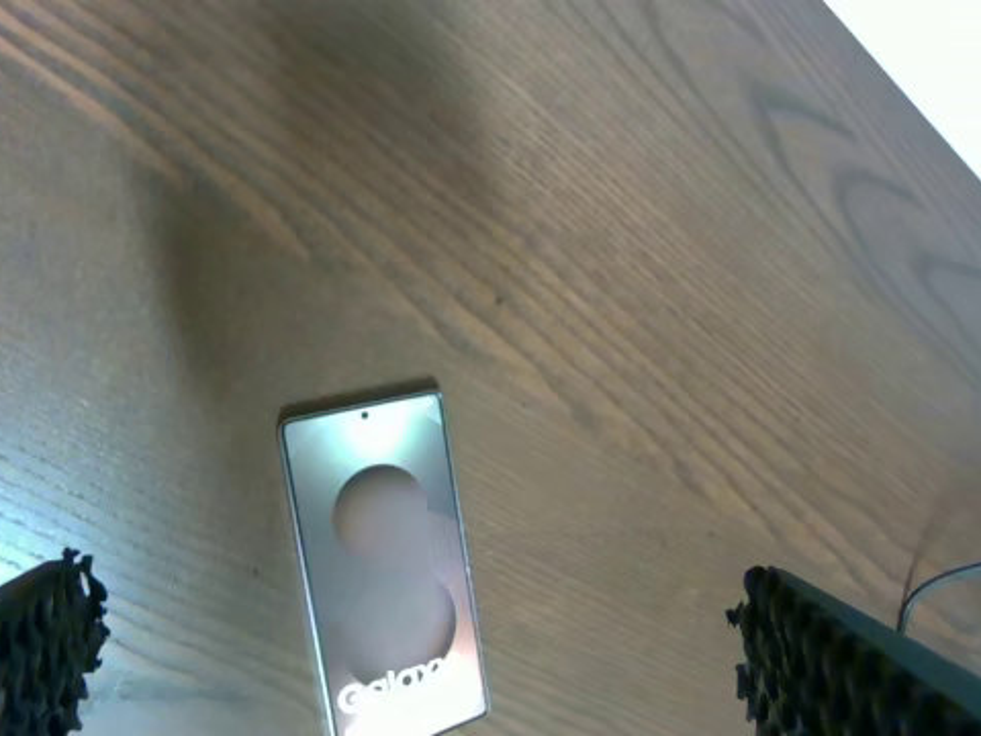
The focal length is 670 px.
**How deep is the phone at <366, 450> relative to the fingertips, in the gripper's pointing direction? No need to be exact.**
Around 18 centimetres forward.

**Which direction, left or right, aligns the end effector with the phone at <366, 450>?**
Should be left.

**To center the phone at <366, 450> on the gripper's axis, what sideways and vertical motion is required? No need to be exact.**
Shift 3 centimetres left and 9 centimetres down.

